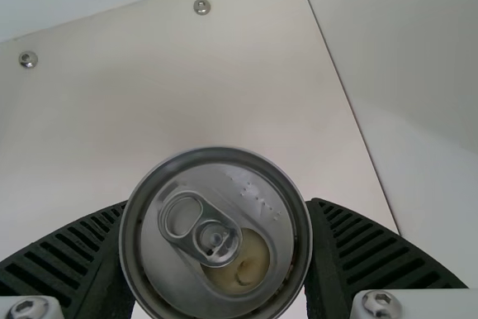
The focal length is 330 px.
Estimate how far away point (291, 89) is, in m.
0.25
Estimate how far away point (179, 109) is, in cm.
24.2
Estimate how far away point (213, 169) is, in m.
0.10
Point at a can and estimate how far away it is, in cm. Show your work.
Position in the image: (216, 237)
Endpoints: (119, 243), (311, 243)
Apparent size = 311 − 119 = 192 px
True size ≈ 5.4 cm
Depth = focal length × true size / apparent size = 330 × 5.4 / 192 = 9.3 cm
